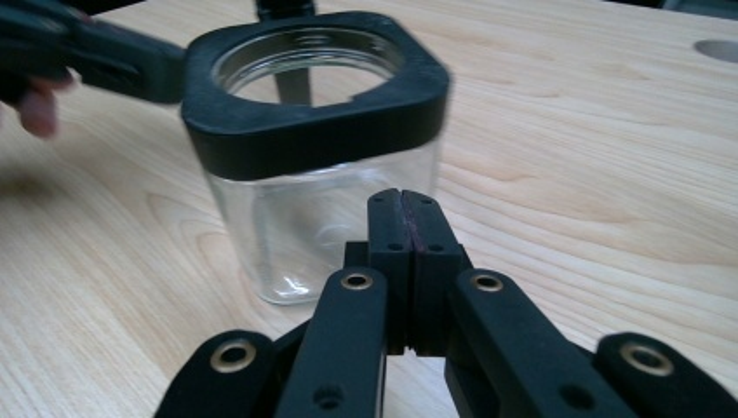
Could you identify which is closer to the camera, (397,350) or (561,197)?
(397,350)

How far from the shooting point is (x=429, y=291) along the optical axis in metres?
0.078

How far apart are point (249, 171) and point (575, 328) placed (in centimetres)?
12.6

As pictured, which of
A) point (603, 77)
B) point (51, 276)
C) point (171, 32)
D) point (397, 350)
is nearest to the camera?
point (397, 350)

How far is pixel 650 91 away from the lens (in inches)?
10.23

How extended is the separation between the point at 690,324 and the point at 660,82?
210 mm

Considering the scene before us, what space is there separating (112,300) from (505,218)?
17.2 cm

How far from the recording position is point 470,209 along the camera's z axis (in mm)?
181

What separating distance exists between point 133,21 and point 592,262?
0.462m

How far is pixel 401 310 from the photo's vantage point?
80 millimetres

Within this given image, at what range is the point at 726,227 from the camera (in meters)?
0.169

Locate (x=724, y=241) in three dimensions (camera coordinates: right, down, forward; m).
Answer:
(0.158, 0.014, 0.164)

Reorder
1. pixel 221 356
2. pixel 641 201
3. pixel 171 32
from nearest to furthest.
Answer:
pixel 221 356, pixel 641 201, pixel 171 32

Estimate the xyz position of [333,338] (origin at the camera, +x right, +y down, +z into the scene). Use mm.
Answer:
(-5, 20, 58)

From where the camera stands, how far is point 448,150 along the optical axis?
0.704 feet

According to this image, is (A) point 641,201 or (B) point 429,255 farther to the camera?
(A) point 641,201

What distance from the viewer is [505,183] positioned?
0.194 m

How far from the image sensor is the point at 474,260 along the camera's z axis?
0.522 feet

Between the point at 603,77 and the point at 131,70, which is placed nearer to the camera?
the point at 131,70

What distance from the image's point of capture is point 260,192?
123mm

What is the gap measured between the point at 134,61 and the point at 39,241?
0.094 m

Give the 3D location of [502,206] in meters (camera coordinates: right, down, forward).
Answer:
(0.067, -0.002, 0.182)

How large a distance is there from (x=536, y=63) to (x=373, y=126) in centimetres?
25.0
